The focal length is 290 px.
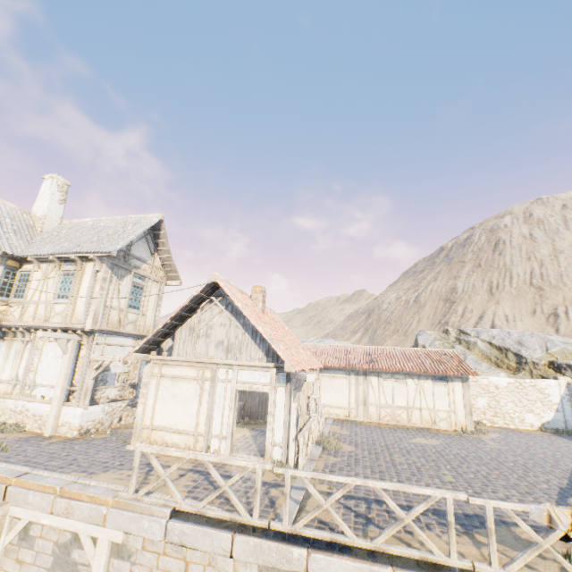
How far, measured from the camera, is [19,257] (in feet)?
41.3

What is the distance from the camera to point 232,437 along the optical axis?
9539mm

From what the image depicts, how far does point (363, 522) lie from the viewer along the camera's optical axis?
6137 millimetres

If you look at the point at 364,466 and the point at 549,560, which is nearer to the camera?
the point at 549,560

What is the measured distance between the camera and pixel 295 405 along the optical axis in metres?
9.12

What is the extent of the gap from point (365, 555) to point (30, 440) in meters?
11.6

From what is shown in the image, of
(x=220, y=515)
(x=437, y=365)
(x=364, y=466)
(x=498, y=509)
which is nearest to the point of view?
(x=220, y=515)

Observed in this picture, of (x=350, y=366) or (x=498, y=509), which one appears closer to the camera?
(x=498, y=509)

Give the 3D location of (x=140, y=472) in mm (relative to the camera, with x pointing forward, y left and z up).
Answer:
(7977, 4051, -5197)

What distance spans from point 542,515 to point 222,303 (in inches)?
370

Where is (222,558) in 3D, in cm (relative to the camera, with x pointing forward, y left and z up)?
(546, 120, -519)

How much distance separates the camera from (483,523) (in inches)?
252

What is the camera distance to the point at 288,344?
37.0ft

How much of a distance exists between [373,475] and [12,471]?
9.78m

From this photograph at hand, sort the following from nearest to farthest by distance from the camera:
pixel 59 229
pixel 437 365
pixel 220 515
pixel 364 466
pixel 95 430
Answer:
pixel 220 515, pixel 364 466, pixel 95 430, pixel 59 229, pixel 437 365

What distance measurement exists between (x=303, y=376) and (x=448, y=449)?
858 centimetres

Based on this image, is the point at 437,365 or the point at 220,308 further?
the point at 437,365

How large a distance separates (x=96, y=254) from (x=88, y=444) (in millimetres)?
7124

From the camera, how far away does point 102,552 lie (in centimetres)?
587

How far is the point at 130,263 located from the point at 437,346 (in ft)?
85.0

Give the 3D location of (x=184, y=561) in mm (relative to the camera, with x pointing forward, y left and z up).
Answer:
(5594, 1984, -5393)

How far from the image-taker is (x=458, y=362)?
56.5 feet

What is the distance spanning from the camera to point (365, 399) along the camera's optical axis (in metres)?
17.1
